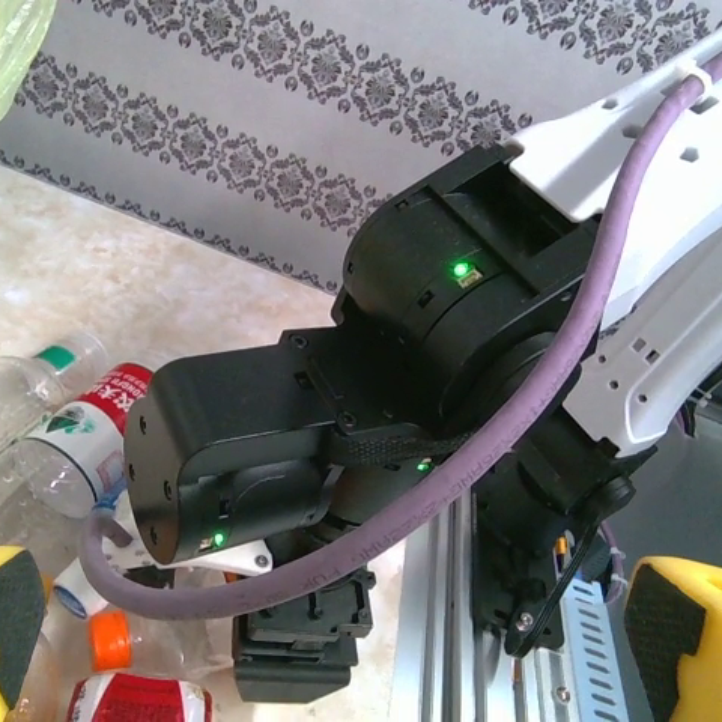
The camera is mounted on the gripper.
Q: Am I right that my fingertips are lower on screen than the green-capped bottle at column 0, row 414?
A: Yes
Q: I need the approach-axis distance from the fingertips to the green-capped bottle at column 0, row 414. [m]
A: Around 0.258 m
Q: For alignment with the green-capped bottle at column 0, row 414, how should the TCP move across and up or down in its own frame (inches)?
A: 8.5 in left, 4.9 in down
